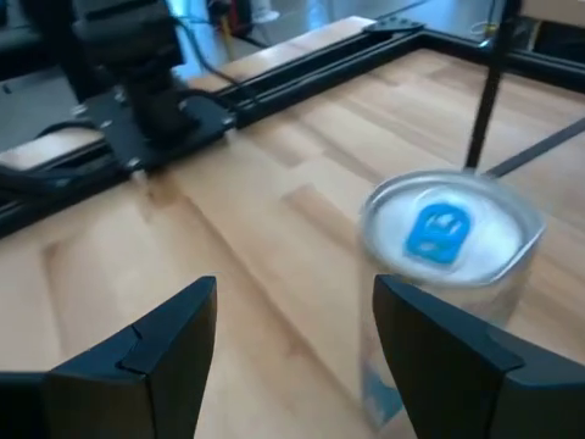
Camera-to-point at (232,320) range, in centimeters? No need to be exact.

27 cm.

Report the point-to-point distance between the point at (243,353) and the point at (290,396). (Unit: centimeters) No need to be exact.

4 cm.

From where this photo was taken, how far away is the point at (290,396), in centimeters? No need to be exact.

22 cm.

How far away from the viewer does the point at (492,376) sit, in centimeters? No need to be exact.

6 cm.

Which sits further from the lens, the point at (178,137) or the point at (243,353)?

The point at (178,137).

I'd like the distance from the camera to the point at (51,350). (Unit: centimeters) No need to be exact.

26 cm.

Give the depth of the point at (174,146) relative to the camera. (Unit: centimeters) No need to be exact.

40 cm.

